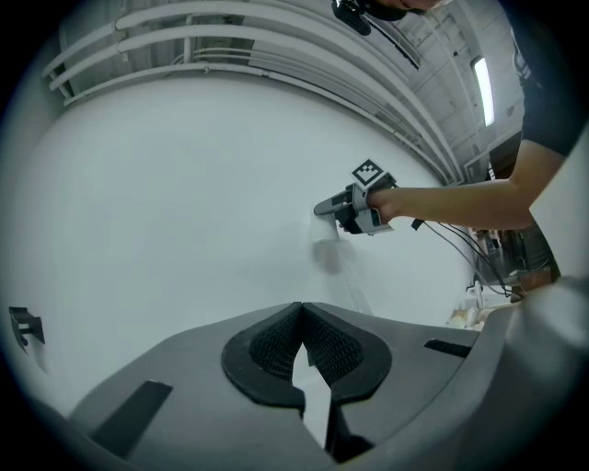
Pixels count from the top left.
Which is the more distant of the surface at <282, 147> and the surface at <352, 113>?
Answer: The surface at <352, 113>
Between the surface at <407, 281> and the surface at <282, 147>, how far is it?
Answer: Approx. 31.7 inches
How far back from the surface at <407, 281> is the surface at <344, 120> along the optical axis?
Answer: Approx. 14.0 inches
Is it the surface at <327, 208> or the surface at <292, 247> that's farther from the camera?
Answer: The surface at <292, 247>
